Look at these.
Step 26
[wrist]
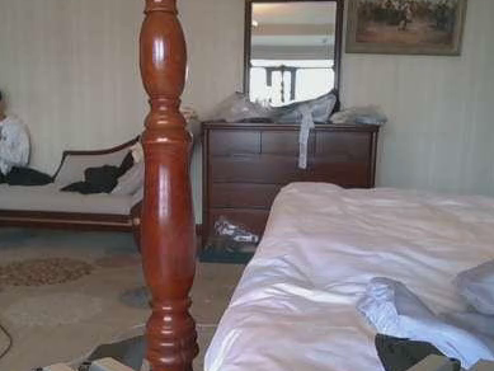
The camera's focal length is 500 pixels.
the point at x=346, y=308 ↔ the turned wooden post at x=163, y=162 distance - 0.4 m
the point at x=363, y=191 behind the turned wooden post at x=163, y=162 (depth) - 1.0 m
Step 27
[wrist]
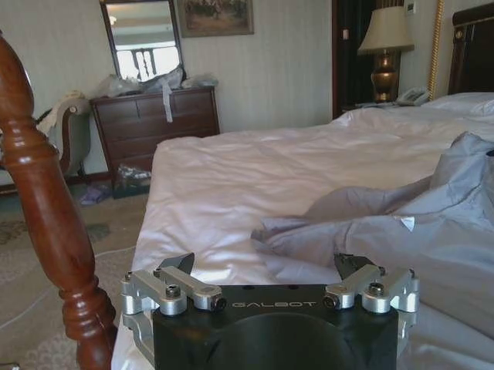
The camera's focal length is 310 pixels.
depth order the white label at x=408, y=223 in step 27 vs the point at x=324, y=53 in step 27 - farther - The point at x=324, y=53 in step 27
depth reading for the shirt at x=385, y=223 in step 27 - 0.5 m
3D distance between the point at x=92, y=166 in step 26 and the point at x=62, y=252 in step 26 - 0.8 m
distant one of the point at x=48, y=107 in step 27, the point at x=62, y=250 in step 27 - The point at x=48, y=107 in step 27
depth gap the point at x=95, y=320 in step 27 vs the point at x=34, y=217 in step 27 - 0.1 m
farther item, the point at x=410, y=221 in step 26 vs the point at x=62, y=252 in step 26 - The point at x=62, y=252 in step 26
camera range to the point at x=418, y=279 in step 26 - 0.8 m
